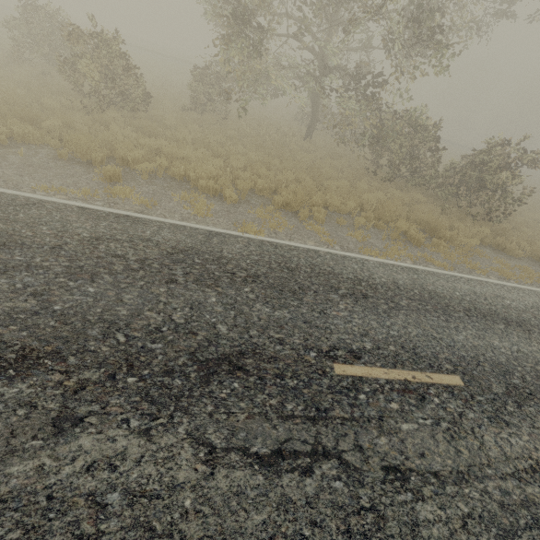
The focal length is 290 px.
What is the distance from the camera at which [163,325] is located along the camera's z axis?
4.17 metres

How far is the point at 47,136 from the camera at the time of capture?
8.84m

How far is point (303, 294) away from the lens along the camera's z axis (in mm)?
5562

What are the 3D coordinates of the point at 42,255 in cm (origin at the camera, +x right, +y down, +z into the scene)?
(-358, -23, 471)

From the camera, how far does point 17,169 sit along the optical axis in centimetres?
715

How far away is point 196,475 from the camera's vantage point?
2.87 meters

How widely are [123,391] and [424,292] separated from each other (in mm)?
6318

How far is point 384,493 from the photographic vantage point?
10.3 ft

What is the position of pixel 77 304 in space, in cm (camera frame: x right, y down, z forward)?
(-264, 47, 410)

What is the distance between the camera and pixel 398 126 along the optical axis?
12736mm

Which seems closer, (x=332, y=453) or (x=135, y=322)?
(x=332, y=453)

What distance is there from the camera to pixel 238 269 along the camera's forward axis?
18.7 ft

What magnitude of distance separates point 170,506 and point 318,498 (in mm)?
1414

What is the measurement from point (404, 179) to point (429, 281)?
971 cm

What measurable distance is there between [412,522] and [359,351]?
2112 millimetres

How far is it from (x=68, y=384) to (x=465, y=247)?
11420 millimetres

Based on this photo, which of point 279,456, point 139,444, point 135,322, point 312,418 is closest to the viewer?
point 139,444

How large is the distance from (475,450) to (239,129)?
16009 mm

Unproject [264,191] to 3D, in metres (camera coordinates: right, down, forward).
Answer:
(-0.19, -2.62, 9.75)

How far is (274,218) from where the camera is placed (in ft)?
27.3

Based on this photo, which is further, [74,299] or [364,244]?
[364,244]

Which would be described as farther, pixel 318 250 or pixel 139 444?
pixel 318 250

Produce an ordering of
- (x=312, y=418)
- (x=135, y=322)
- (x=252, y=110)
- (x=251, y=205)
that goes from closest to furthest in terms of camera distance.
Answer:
(x=312, y=418)
(x=135, y=322)
(x=251, y=205)
(x=252, y=110)
